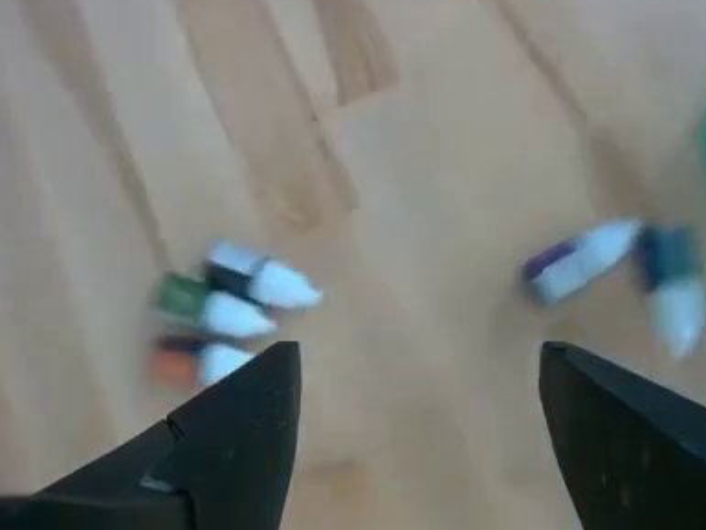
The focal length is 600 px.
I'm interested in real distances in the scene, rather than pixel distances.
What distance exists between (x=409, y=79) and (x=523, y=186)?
0.072 m

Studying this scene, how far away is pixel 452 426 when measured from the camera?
0.758 ft

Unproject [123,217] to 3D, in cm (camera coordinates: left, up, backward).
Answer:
(10.4, 2.2, -27.6)

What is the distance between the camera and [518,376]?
0.760ft

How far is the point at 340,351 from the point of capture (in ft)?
0.804

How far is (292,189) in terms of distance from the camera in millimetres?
267

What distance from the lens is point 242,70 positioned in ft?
0.938

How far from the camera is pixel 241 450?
0.073 metres

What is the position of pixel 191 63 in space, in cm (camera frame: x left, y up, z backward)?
(7.7, 9.7, -29.1)

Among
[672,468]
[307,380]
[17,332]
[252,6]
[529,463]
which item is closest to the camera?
[672,468]

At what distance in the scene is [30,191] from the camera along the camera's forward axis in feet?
0.941

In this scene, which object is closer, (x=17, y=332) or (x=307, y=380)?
(x=307, y=380)

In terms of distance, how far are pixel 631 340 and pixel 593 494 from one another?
0.154 metres

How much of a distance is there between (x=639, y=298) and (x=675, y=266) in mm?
21

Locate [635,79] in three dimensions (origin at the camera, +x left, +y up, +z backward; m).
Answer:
(-0.123, 0.081, -0.254)

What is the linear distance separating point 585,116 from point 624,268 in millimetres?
69

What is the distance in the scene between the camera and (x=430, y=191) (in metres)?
0.257

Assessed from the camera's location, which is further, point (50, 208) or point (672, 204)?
point (50, 208)

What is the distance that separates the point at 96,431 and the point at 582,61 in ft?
0.863

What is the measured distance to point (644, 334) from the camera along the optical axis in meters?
0.228

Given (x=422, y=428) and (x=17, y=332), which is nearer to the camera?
(x=422, y=428)

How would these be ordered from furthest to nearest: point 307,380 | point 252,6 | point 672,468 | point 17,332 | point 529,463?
point 252,6, point 17,332, point 307,380, point 529,463, point 672,468

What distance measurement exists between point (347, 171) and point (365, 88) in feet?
0.134
